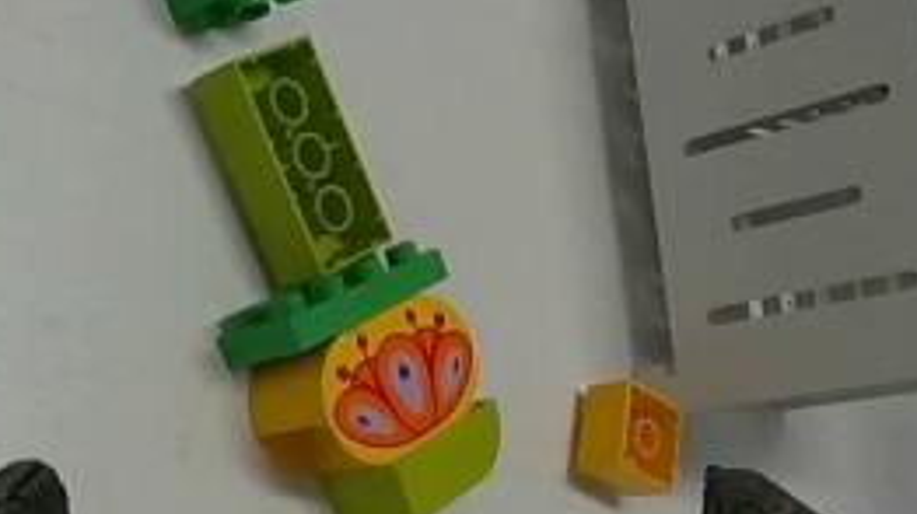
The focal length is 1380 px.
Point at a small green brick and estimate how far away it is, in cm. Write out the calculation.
Position in the image: (271, 120)
Edge pixels: (246, 56), (335, 272)
Span in pixels = √((335 - 246)² + (272 - 56)²) = 234 px
True span ≈ 6.5 cm
Depth = focal length × true span / span in pixels = 1380 × 6.5 / 234 = 38.3 cm
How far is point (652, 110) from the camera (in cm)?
50.7
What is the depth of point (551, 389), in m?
0.478
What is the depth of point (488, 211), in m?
0.469
